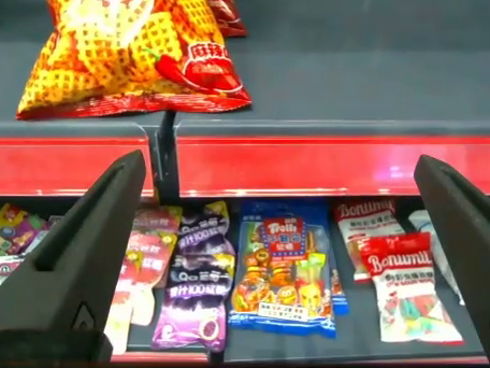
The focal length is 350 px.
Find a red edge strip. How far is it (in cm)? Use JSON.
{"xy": [233, 167], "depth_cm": 19.6}
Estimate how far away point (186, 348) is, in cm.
42.5
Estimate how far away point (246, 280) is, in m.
0.465
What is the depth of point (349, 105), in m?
0.212
